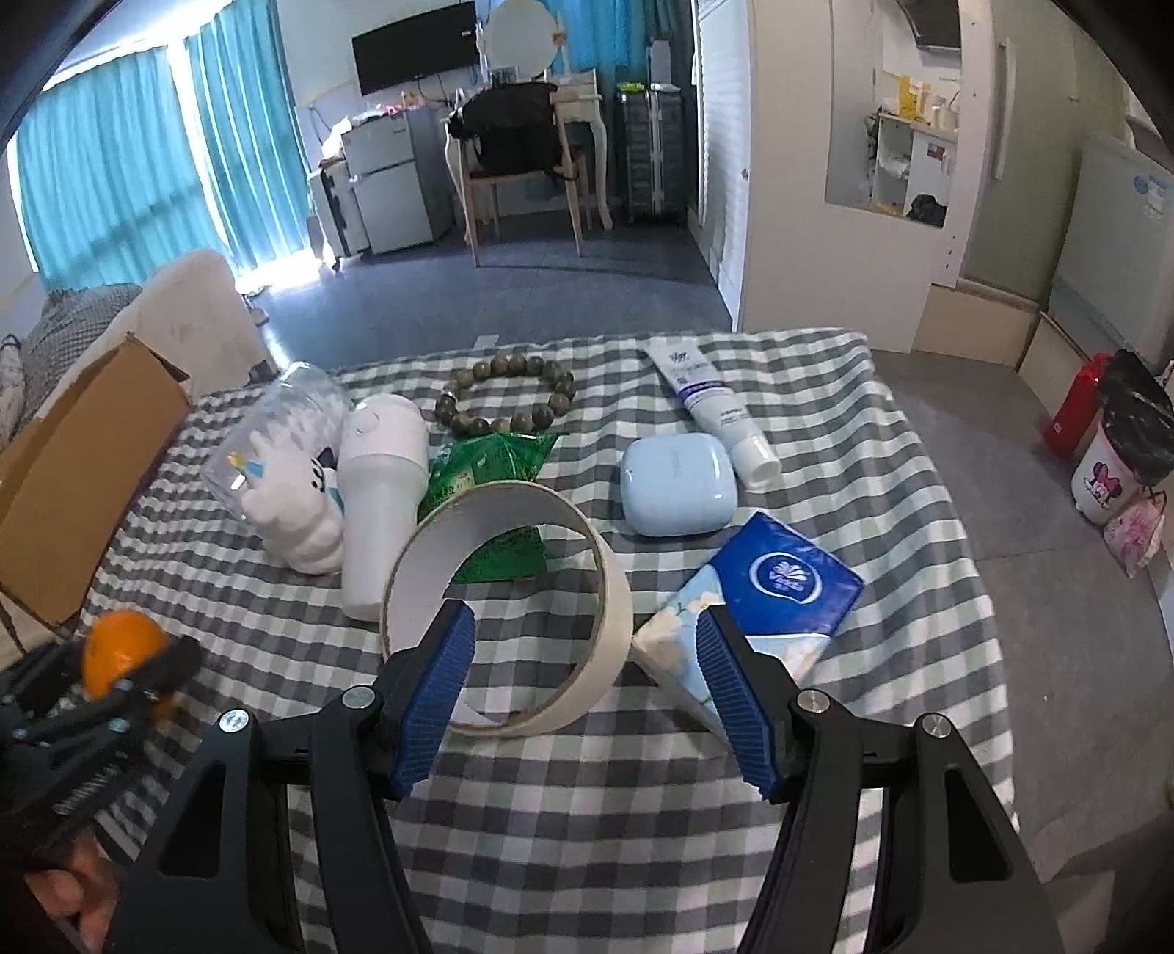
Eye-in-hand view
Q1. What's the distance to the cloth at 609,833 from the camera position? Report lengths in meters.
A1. 0.114 meters

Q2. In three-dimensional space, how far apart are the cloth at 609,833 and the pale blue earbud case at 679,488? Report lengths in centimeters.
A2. 13.1 centimeters

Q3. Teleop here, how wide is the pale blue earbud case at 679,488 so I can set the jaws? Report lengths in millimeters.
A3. 48 millimeters

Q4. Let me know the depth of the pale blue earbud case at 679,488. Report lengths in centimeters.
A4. 18.0 centimeters

